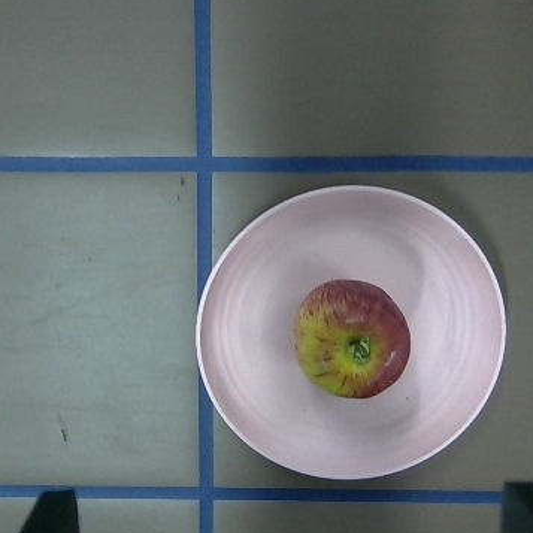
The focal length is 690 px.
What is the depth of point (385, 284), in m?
0.463
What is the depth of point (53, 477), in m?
0.506
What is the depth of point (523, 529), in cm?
13.6
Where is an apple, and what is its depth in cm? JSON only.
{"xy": [351, 332], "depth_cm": 40.1}
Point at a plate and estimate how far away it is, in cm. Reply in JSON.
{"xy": [378, 235], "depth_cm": 45.5}
